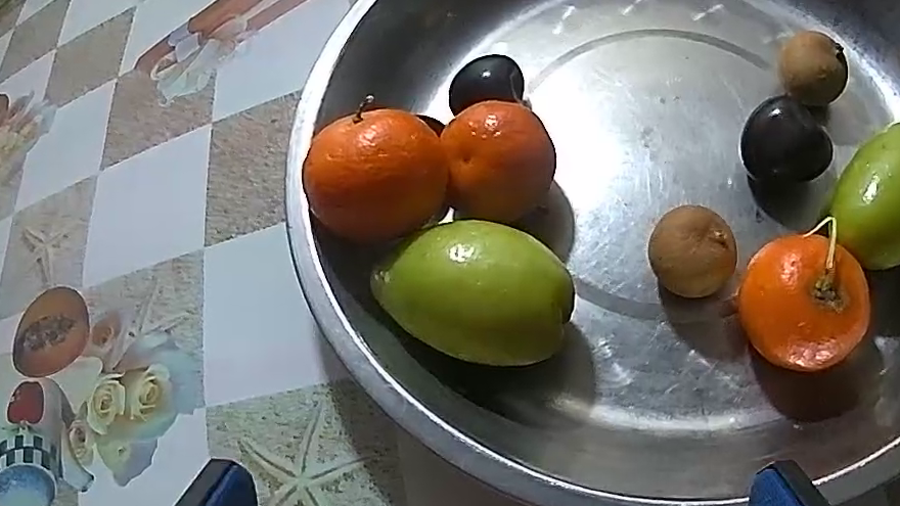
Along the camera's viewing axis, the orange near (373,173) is 157 mm out.
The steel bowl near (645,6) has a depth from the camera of 222 mm.
